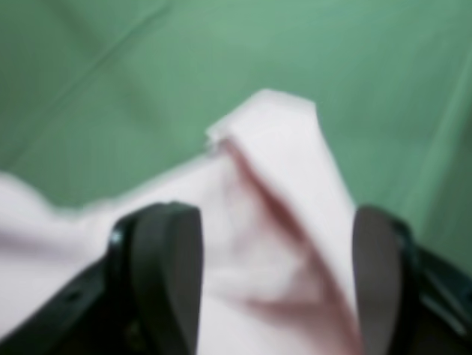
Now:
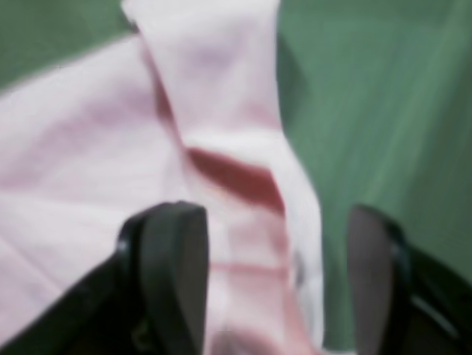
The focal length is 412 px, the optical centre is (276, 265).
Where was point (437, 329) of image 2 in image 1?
on the gripper
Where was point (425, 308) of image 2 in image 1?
on the gripper
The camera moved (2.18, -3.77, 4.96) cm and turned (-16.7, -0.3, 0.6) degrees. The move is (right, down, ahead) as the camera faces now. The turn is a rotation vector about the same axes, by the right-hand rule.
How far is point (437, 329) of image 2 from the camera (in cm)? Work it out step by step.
In image 1: it moves with the camera, so can't triangulate
Estimated depth: about 7.6 cm
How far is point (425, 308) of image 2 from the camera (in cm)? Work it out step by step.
In image 1: it moves with the camera, so can't triangulate
Estimated depth: about 7.9 cm
